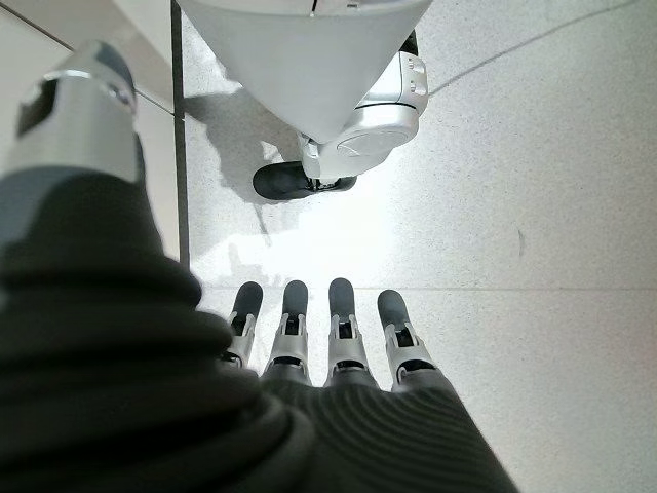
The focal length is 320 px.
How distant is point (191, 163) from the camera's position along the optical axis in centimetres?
56.6

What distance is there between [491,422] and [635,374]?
293 millimetres

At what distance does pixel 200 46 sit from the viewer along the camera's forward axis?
0.545m

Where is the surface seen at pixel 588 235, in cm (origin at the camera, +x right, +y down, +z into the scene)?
(51.0, 1.6, 60.1)

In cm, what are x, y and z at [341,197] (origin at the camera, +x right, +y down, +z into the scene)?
(6.2, -5.3, 58.0)

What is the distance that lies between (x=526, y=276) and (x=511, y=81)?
1.140 ft

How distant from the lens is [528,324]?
2.015 ft

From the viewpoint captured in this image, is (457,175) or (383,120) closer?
(383,120)

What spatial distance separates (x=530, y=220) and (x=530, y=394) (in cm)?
33.3

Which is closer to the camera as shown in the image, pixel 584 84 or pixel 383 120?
pixel 383 120

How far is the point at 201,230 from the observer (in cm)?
58.0

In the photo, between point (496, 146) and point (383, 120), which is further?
point (496, 146)

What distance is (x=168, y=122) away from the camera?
0.469 meters

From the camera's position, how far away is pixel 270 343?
1.981ft

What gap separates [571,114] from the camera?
1.909 ft

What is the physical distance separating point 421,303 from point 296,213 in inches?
11.33

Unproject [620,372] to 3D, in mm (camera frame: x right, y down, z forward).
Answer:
(597, 278, 630)

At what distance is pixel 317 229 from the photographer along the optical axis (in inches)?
23.02

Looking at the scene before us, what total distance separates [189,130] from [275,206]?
19.4 centimetres

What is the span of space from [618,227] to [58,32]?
850mm

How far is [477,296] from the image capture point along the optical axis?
606mm
